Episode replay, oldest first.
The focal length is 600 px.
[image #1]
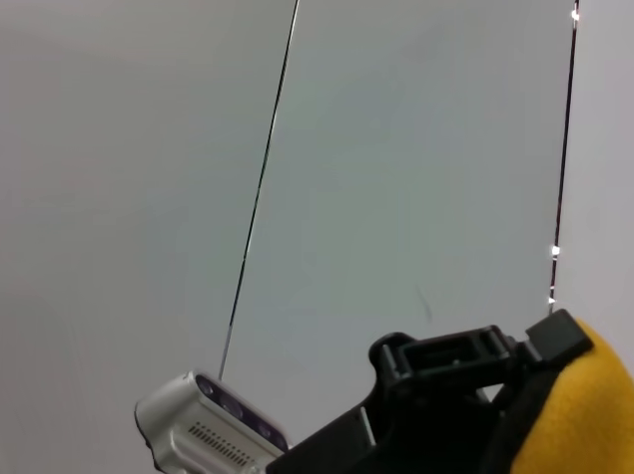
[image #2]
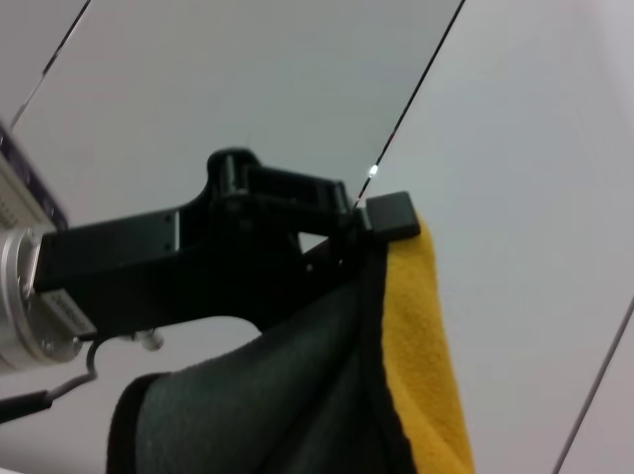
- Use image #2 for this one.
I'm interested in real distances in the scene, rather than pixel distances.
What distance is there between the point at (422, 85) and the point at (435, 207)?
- 13.8 centimetres
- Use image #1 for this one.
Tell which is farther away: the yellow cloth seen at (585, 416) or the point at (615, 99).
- the point at (615, 99)
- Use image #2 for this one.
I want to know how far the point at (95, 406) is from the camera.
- 65.2 centimetres
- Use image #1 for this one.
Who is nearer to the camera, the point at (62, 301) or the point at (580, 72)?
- the point at (62, 301)
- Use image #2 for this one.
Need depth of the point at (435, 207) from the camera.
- 62.3 centimetres
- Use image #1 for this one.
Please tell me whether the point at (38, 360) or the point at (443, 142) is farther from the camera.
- the point at (443, 142)
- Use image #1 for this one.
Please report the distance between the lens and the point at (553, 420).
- 20.3 centimetres
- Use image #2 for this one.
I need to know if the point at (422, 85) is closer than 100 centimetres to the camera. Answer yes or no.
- yes
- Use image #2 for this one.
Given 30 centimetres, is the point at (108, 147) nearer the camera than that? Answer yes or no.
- no
